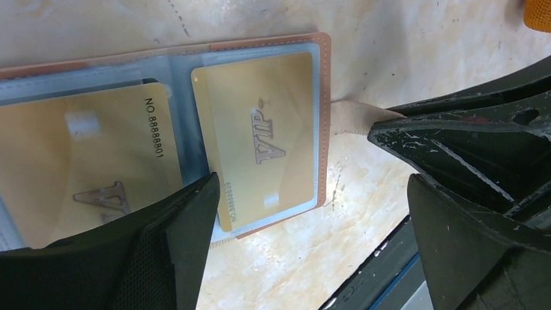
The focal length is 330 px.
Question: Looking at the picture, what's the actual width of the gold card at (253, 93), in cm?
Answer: The gold card at (253, 93): about 5.5 cm.

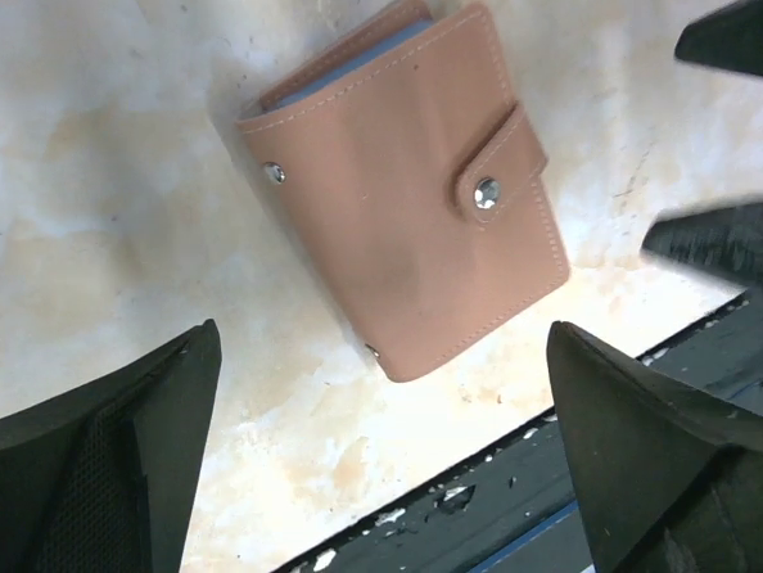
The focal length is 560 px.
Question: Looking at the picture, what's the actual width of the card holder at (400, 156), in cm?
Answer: The card holder at (400, 156): about 8.1 cm.

